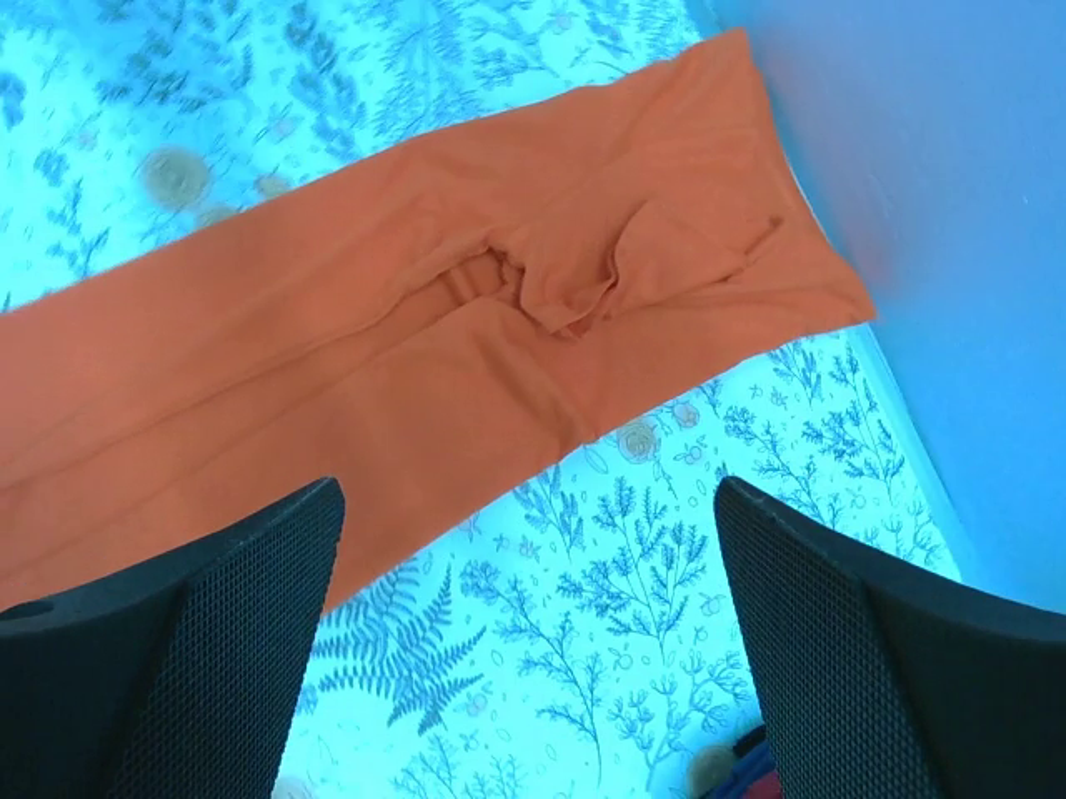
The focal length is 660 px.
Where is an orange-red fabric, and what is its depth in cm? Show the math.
Position in the image: (420, 325)
Opposite edges: (317, 182), (462, 516)
Span in the image = sqrt((462 - 317)^2 + (516 - 182)^2) = 364 px
Actual span: about 22.0 cm
Distance = focal length * actual span / span in the image = 660 * 22.0 / 364 = 39.9 cm
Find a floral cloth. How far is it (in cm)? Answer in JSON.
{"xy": [553, 656], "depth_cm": 40.1}
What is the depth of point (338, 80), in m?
0.41
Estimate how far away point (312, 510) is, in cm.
12.8
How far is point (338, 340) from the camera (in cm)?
38.5
